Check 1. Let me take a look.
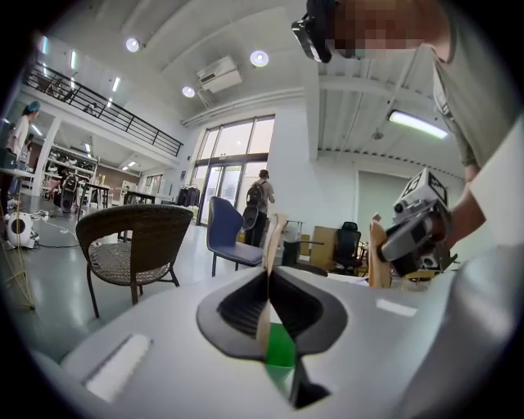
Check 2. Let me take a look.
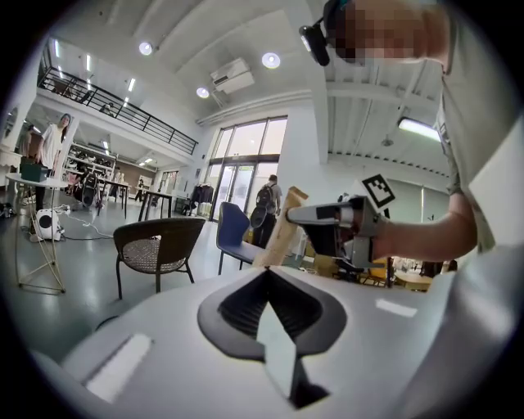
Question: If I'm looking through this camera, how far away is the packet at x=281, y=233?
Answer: 0.21 m.

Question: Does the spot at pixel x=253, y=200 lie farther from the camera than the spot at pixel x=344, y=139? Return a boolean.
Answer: True

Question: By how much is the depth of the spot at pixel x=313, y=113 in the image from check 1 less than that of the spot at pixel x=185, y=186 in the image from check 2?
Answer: 3.39 m.

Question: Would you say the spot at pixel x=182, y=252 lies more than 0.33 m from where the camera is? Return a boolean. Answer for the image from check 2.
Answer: True

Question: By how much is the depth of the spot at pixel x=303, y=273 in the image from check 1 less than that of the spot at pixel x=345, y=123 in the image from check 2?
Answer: 1.58 m.

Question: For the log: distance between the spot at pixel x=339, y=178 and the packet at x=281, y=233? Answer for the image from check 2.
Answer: 3.10 m.

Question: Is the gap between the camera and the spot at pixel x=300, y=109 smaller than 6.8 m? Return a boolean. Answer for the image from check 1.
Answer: True

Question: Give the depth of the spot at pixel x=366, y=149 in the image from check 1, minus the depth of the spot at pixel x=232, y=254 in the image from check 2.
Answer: 1.30 m.

